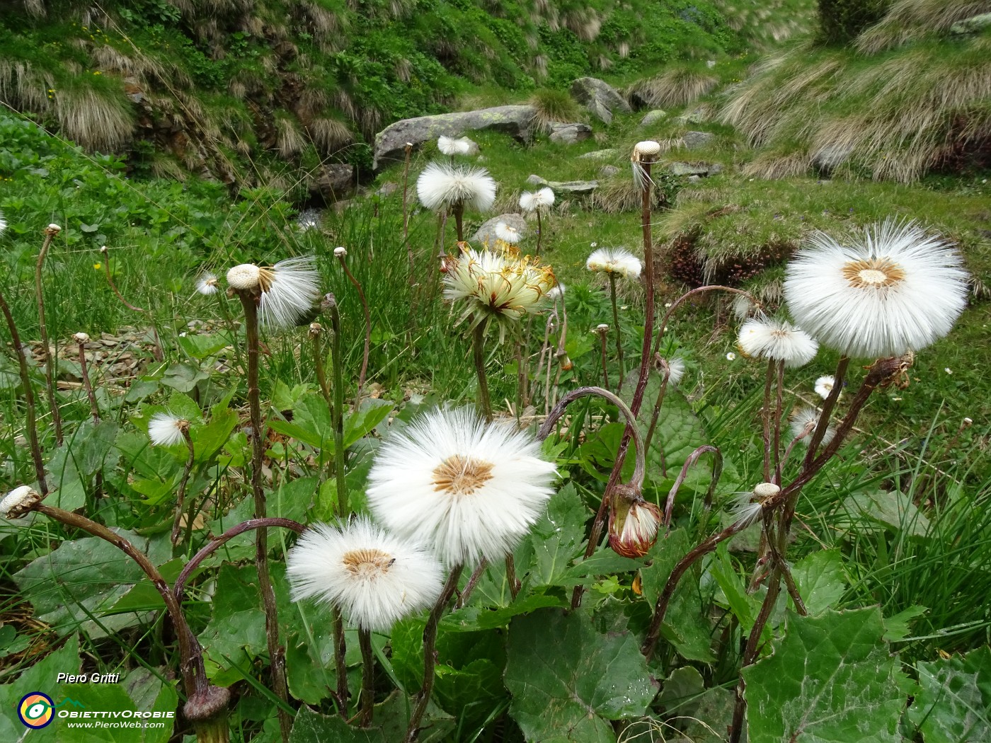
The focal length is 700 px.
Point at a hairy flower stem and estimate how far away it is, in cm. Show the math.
Location: (339, 408)
Edges: (331, 295), (343, 517)
Apparent span = √((343 - 331)² + (517 - 295)²) = 222 px
Actual span ≈ 6.6 cm
Depth = focal length · actual span / apparent span = 700 · 6.6 / 222 = 20.8 cm
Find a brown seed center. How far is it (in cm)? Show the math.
Location: (873, 272)
Edges: (842, 272), (904, 272)
Apparent span = 904 - 842 = 62 px
Actual span ≈ 1.7 cm
Depth = focal length · actual span / apparent span = 700 · 1.7 / 62 = 19.2 cm
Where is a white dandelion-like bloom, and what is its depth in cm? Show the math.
Location: (461, 485)
Edges: (369, 475), (550, 493)
Apparent span = √((550 - 369)² + (493 - 475)²) = 182 px
Actual span ≈ 4.2 cm
Depth = focal length · actual span / apparent span = 700 · 4.2 / 182 = 16.2 cm
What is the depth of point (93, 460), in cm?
29.4
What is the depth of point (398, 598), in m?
0.17
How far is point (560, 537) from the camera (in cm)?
23.4
